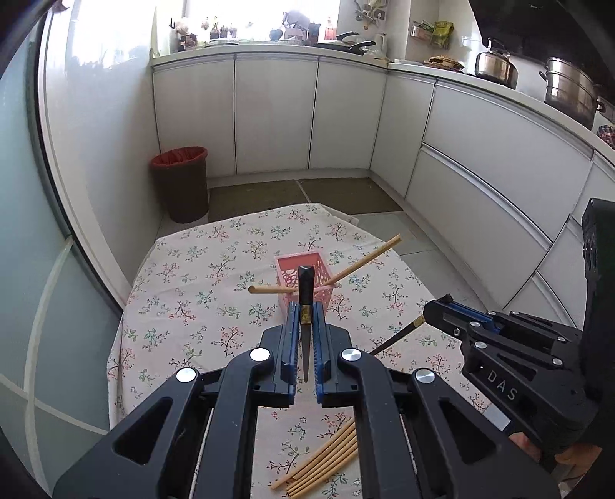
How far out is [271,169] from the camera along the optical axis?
49.17 inches

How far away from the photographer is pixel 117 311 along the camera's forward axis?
35.4 cm

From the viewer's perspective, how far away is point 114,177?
52.6cm

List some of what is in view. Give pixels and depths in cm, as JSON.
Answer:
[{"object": "flowery table", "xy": [200, 307], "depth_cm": 39.2}]

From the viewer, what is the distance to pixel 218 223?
55.9cm

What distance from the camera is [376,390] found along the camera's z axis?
0.060m

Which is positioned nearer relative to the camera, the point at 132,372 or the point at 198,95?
the point at 132,372

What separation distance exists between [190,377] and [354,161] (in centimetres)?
145.9

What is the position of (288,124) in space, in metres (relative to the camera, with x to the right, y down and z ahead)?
(-0.097, -0.650, 1.089)

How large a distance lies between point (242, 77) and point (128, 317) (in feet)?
3.481

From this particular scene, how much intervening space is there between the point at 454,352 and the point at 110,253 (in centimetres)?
69.3

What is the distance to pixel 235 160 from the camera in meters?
1.144

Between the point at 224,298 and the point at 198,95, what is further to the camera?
the point at 198,95

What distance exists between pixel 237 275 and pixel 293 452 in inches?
13.36

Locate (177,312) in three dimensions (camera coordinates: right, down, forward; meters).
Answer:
(-0.238, 0.112, 0.378)

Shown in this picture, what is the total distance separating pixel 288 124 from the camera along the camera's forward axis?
3.568ft

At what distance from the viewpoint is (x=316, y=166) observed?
4.314 ft

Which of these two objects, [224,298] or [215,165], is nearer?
[224,298]
